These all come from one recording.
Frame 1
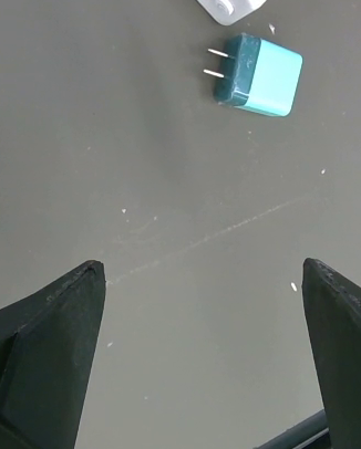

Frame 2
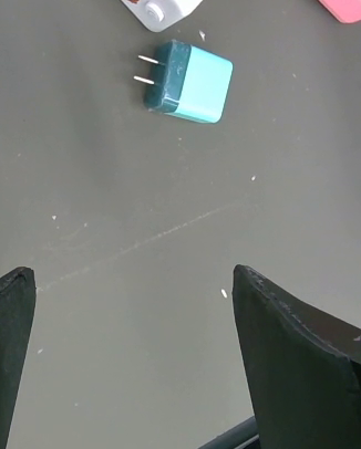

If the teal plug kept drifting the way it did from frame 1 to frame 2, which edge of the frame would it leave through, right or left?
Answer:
left
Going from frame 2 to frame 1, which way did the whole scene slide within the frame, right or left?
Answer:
right
